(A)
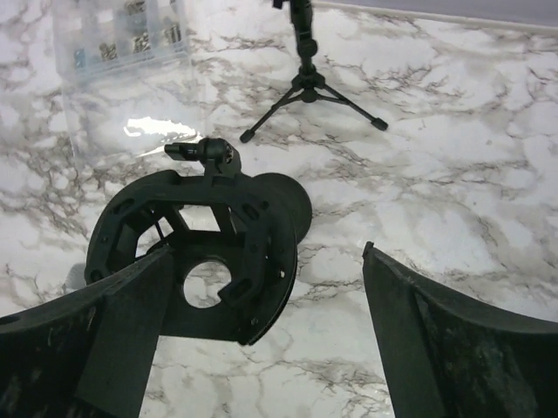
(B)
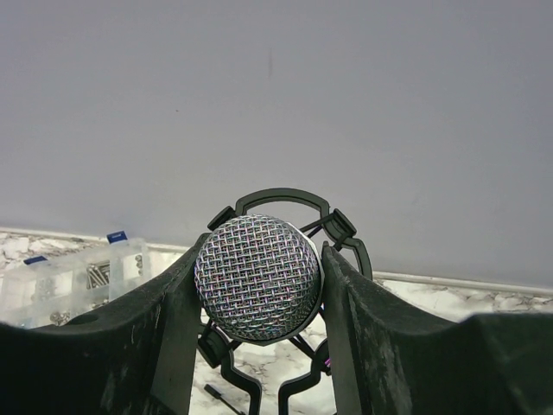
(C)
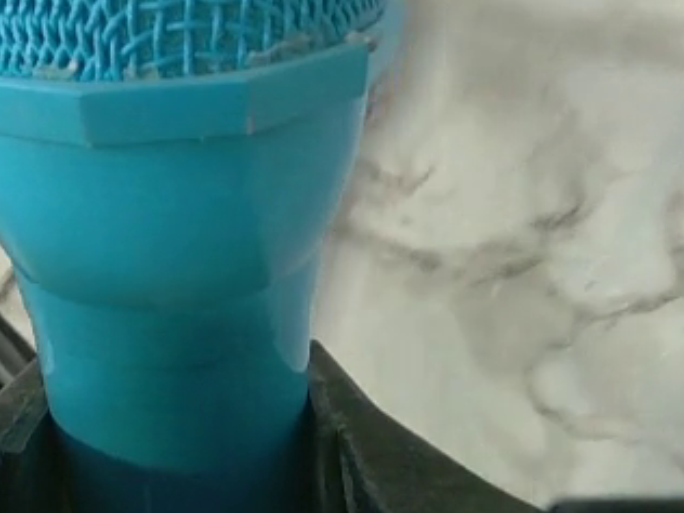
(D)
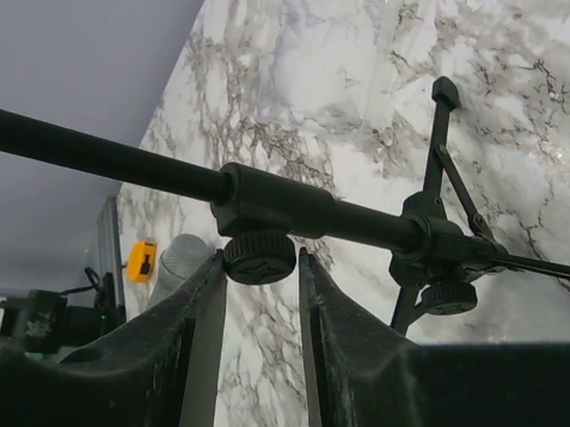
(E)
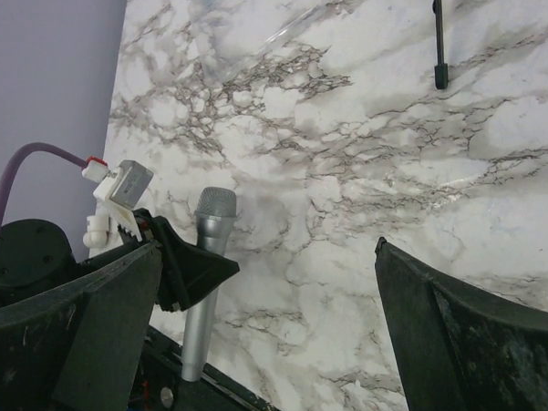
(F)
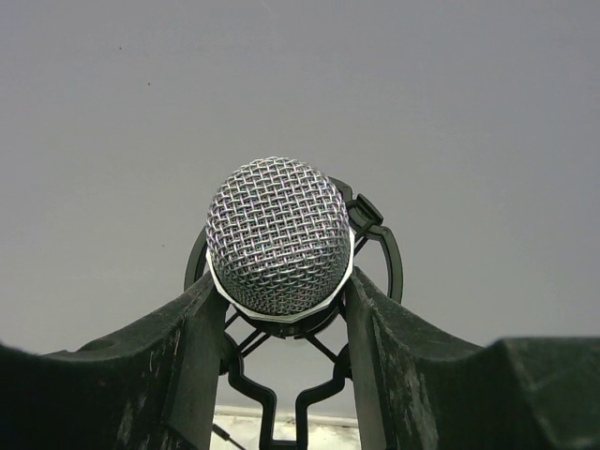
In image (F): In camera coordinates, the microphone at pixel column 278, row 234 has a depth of eleven centimetres.
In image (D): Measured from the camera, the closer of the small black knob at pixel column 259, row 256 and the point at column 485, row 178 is the small black knob at pixel column 259, row 256.
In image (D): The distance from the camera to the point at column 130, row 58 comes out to seventy-seven centimetres.
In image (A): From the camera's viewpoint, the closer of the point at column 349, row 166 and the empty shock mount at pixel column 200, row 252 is the empty shock mount at pixel column 200, row 252.
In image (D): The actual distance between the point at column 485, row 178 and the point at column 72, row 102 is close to seventy-four centimetres.
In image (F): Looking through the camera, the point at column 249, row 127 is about twenty-three centimetres away.
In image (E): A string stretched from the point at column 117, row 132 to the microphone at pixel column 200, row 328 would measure forty-seven centimetres.
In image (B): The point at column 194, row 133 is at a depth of thirty-three centimetres.
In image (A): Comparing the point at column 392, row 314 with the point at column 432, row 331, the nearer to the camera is the point at column 432, row 331.
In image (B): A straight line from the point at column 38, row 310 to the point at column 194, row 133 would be thirty-eight centimetres long.
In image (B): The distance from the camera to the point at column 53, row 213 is fifty-one centimetres.
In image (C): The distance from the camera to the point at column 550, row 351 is twenty-seven centimetres.
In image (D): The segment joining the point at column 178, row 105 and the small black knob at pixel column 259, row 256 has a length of sixty-two centimetres.
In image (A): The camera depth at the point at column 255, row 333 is eighteen centimetres.
